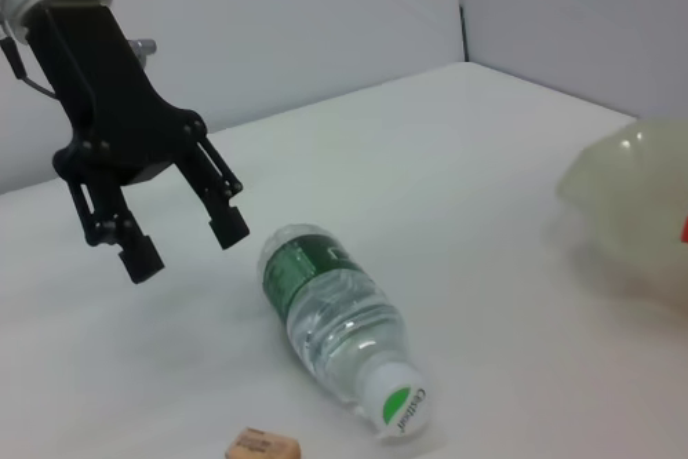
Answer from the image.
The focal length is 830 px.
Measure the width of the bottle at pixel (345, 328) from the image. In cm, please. 5.8 cm
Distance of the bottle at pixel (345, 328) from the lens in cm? 44.1 cm
